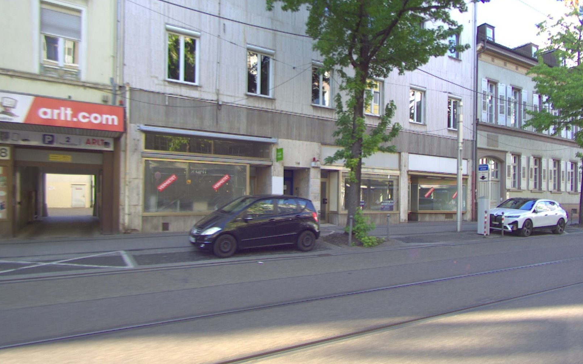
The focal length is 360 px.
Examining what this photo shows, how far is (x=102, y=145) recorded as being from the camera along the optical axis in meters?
12.4

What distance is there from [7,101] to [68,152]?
2.70m

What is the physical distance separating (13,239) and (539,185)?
3172cm

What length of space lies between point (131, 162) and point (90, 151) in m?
1.36

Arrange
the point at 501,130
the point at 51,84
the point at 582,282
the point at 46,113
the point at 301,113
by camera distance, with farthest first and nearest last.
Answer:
the point at 501,130 → the point at 301,113 → the point at 51,84 → the point at 46,113 → the point at 582,282

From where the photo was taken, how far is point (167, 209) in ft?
44.2

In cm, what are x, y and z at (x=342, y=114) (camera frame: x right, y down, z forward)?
(170, -219, 1214)

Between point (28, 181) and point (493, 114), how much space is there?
2703 cm

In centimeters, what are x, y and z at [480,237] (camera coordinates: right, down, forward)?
(695, 196, 1307)

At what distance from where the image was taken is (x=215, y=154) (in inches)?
571

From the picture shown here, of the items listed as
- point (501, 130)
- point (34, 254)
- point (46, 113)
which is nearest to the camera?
point (34, 254)

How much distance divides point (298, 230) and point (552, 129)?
70.6 ft

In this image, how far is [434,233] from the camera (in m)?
13.8

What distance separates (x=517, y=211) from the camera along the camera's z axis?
16.2 metres

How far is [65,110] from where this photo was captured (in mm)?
10283

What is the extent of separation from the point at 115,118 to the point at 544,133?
98.8ft

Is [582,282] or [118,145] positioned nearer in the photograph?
[582,282]

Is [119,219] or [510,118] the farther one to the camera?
[510,118]

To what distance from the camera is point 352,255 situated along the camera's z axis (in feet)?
27.7

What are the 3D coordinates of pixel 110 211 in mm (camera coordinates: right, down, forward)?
(-6251, 1005, 12376)

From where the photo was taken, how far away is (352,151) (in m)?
12.3

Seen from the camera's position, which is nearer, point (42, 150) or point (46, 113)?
point (46, 113)

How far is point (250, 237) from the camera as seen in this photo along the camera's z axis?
974 cm
